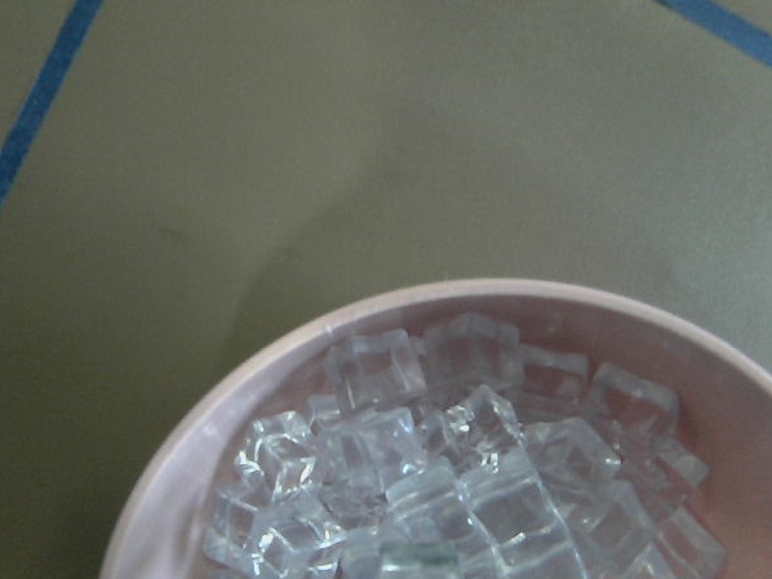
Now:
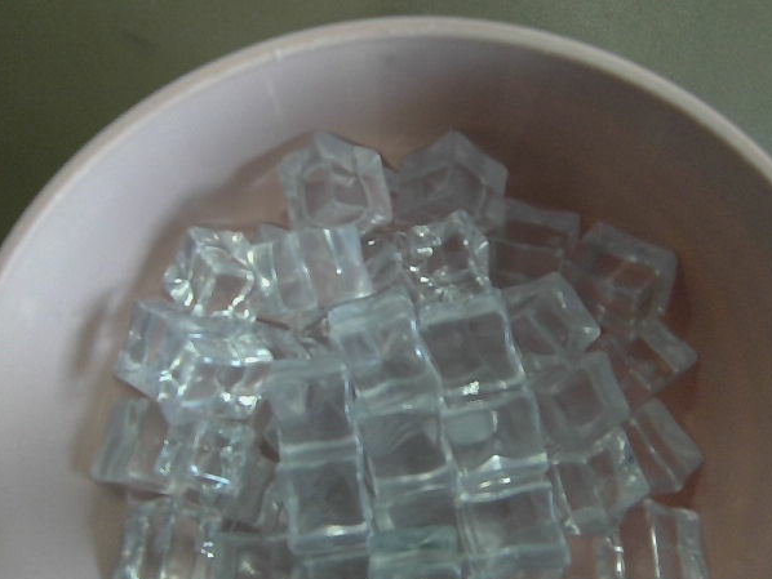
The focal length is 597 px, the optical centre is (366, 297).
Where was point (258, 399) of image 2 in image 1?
[336, 566]
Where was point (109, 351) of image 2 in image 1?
[199, 536]
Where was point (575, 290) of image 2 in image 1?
[593, 428]
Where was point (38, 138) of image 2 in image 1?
[94, 328]
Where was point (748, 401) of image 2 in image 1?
[757, 512]
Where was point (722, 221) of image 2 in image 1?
[711, 382]
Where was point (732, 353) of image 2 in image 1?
[737, 471]
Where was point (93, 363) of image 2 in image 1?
[188, 550]
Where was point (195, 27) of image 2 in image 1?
[220, 213]
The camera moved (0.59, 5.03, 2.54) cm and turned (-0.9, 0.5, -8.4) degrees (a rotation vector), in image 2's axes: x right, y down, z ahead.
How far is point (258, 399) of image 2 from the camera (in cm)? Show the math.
Match in image 1: (336, 566)
Lens distortion: small
With the camera's turn undone = (336, 566) rotated by (0.9, -0.5, 8.4) degrees = (293, 547)
Shift in y = 547 - 399 = 148 px
Pixels from centre = 547 - 297 = 250 px
Depth = (focal length · move down - pixels from centre · move ahead) / shift = (597 · 5.03 - 250 · 2.54) / 148 = (3002.91 - 635) / 148 = 2367.91 / 148 = 16.0 cm
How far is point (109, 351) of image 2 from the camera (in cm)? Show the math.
Match in image 1: (199, 536)
Lens distortion: small
With the camera's turn undone = (199, 536) rotated by (0.9, -0.5, 8.4) degrees = (162, 499)
Shift in y = 499 - 351 = 148 px
Pixels from centre = 499 - 297 = 202 px
Depth = (focal length · move down - pixels from centre · move ahead) / shift = (597 · 5.03 - 202 · 2.54) / 148 = (3002.91 - 513.08) / 148 = 2489.83 / 148 = 16.8 cm
